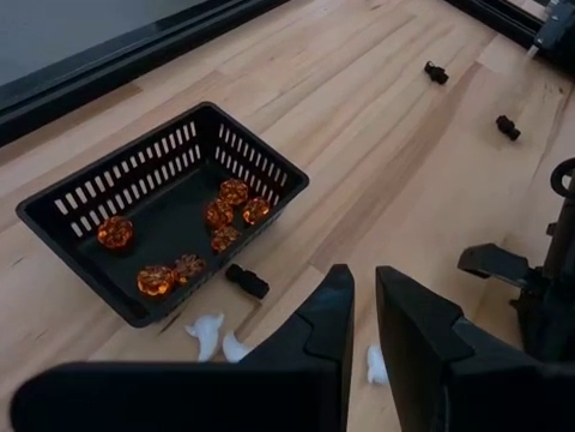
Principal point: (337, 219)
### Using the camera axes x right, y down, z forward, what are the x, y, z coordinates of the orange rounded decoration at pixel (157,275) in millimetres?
(-126, 39, 272)

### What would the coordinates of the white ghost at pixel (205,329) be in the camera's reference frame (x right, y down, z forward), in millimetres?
(-90, 75, 264)

